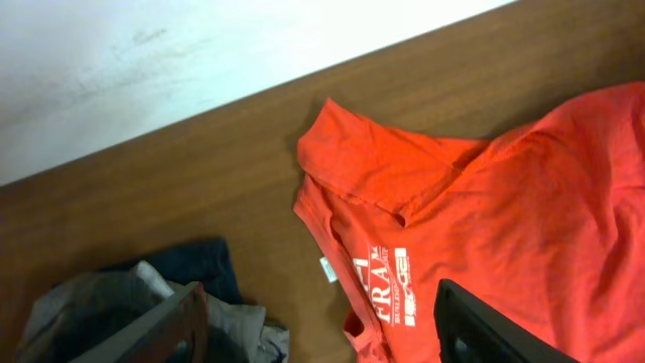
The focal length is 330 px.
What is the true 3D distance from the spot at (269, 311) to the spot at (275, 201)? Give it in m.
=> 0.149 metres
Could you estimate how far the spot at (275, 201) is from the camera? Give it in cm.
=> 47.1 centimetres
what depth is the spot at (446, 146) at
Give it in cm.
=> 46.1 centimetres
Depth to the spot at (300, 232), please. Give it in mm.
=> 456 millimetres
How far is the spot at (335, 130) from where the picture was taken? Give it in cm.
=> 47.9 centimetres
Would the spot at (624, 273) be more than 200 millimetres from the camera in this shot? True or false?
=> true
